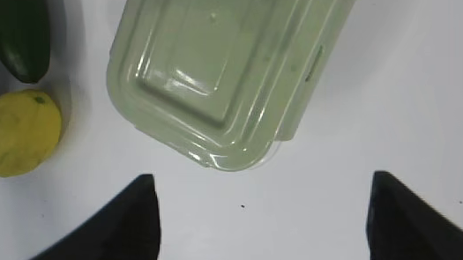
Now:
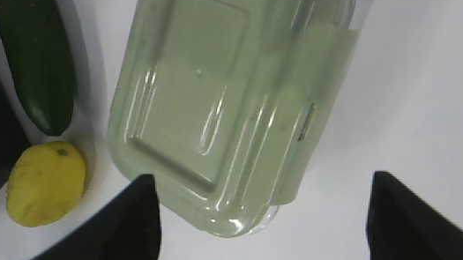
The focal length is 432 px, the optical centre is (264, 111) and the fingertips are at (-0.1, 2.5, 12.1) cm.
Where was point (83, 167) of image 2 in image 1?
[59, 117]
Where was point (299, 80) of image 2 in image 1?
[312, 24]
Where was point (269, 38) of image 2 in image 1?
out of view
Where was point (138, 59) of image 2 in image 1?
[146, 1]
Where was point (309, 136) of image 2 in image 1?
[314, 77]
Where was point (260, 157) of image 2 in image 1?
[271, 96]
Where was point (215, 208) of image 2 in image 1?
[221, 144]
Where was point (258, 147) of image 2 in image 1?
[270, 86]
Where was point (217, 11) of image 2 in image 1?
out of view
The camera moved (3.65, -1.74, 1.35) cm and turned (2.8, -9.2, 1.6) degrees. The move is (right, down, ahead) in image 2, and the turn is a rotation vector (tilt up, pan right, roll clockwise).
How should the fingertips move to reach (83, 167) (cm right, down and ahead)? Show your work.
Same point in image 1: (59, 117)
Lens distortion: small
With the camera's turn undone = (59, 117) rotated by (-2.8, 9.2, -1.6) degrees = (139, 142)
Parallax in x = 139 − 83 = 56 px
Pixels from centre = 139 − 264 = -125 px
Depth = (focal length × move right − pixels from centre × move ahead) / parallax = (432 × 3.65 − (-125) × 1.35) / 56 = (1576.8 − (-168.75)) / 56 = 1745.55 / 56 = 31.2 cm
Right of the camera = (x − centre x) × depth / focal length = (83 − 264) × 31.2 / 432 = -13.1 cm
Down from the camera = (y − centre y) × depth / focal length = (167 − 111) × 31.2 / 432 = 4.0 cm
Offset = (right, down, depth) − fingertips = (-13.1, 4.0, 31.2) − (-0.1, 2.5, 12.1) = (-13.0, 1.5, 19.1) cm
Between the fingers? no
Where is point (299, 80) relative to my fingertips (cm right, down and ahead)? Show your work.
Same point in image 1: (312, 24)
Lens distortion: small
With the camera's turn undone = (312, 24) rotated by (-2.8, 9.2, -1.6) degrees = (381, 41)
Parallax in x = 381 − 299 = 82 px
Pixels from centre = 381 − 264 = 117 px
Depth = (focal length × move right − pixels from centre × move ahead) / parallax = (432 × 3.65 − 117 × 1.35) / 82 = (1576.8 − 157.95) / 82 = 1418.85 / 82 = 17.3 cm
Right of the camera = (x − centre x) × depth / focal length = (299 − 264) × 17.3 / 432 = 1.4 cm
Down from the camera = (y − centre y) × depth / focal length = (80 − 111) × 17.3 / 432 = -1.2 cm
Offset = (right, down, depth) − fingertips = (1.4, -1.2, 17.3) − (-0.1, 2.5, 12.1) = (1.5, -3.7, 5.2) cm
Between the fingers? no
